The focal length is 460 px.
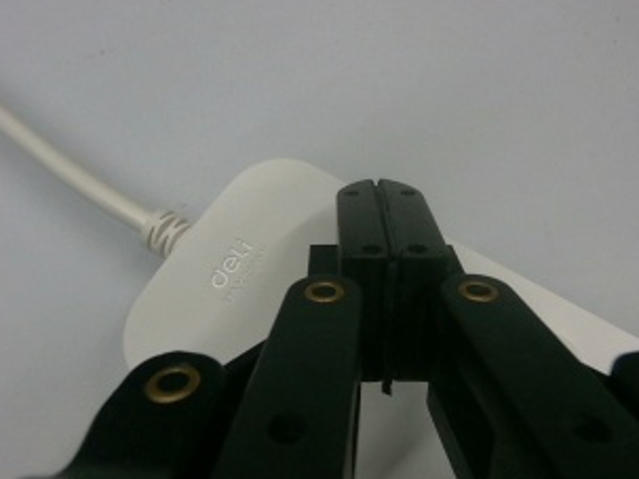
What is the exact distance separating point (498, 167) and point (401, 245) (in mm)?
88

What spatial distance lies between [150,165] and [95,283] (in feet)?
0.146

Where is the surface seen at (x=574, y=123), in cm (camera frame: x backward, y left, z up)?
(-16.1, -9.3, 4.2)

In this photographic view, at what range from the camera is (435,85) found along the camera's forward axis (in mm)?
171

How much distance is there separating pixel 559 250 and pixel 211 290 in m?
0.107

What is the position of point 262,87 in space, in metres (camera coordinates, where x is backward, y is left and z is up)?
(-0.175, 0.021, 0.058)

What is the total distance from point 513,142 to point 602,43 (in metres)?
0.064

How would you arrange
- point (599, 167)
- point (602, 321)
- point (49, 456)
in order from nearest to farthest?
point (602, 321), point (49, 456), point (599, 167)

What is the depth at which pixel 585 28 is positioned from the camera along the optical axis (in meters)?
0.179

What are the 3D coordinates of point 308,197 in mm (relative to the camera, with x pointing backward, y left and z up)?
(-120, 3, 11)

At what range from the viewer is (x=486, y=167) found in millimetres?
155

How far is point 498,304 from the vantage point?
7.1 centimetres

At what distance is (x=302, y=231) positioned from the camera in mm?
116

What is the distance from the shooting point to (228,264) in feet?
0.373

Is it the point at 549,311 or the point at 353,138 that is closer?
the point at 549,311

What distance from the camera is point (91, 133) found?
17.0 cm

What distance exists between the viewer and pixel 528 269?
140mm

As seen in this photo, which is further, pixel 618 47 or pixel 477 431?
pixel 618 47

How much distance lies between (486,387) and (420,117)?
125mm

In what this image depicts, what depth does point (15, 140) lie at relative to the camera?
0.543ft

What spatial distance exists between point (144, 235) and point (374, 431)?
81 mm

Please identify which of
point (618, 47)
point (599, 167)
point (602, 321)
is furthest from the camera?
point (618, 47)

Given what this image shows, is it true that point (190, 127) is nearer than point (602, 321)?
No
